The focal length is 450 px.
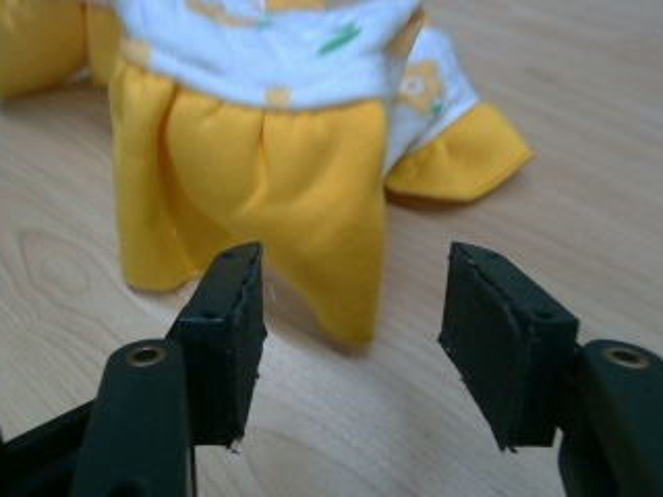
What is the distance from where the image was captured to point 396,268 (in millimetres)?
167

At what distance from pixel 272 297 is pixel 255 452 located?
0.169ft

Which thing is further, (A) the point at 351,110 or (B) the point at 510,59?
(B) the point at 510,59

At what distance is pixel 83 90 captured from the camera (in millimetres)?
235

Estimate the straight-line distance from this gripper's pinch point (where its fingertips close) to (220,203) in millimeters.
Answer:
45

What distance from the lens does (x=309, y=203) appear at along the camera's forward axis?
5.08 inches

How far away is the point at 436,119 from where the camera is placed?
0.594ft

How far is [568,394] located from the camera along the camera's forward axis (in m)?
0.07

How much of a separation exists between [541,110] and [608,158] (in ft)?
0.12

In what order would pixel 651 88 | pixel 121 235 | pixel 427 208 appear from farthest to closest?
pixel 651 88
pixel 427 208
pixel 121 235

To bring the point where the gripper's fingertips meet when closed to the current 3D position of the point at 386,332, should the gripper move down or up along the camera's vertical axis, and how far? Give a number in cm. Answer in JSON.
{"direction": "down", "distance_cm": 2.2}

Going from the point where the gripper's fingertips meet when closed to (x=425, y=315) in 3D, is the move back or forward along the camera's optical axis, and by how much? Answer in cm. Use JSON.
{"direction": "forward", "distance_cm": 4.2}

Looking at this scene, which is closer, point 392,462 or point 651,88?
point 392,462

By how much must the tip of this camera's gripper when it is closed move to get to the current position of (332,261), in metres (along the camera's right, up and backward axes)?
(-0.005, 0.003, -0.017)

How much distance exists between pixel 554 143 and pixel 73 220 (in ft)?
0.69

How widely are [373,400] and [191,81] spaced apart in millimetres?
112

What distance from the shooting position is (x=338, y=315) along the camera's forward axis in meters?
0.14

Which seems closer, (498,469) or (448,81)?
(498,469)

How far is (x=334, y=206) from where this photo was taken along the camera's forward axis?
0.416 feet

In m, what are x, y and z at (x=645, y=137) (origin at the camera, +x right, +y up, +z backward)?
(0.140, 0.050, -0.205)

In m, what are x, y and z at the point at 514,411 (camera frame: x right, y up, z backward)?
(0.030, -0.027, -0.074)

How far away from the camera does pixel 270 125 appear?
0.13 m

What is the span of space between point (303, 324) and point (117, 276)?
74 mm

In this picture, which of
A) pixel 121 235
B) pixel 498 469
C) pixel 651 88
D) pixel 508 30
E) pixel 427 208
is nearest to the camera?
pixel 498 469

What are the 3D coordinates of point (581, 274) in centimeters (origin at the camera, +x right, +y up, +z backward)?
(8.9, -0.9, -16.4)

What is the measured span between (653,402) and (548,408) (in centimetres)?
1.7

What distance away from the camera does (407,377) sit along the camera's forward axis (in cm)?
14.3
